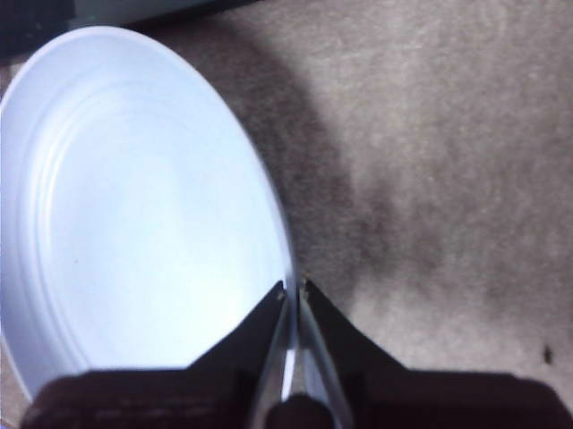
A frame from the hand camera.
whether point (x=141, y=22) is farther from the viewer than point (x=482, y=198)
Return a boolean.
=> true
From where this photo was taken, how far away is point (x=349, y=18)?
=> 137 mm
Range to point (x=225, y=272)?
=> 162 mm
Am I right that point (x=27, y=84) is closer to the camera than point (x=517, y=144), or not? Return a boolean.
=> false
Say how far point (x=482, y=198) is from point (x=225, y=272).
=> 98 mm
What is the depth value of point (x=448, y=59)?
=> 124 mm
